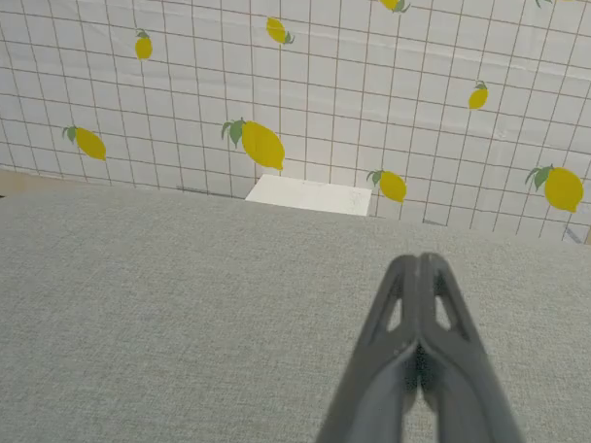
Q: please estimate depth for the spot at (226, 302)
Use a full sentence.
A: In this image, the depth of the spot at (226, 302) is roughly 31.6 centimeters.
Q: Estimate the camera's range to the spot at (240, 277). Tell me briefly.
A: The scene depth at the spot at (240, 277) is 33.9 centimeters.
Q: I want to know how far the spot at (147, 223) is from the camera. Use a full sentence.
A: The spot at (147, 223) has a depth from the camera of 41.1 centimeters.
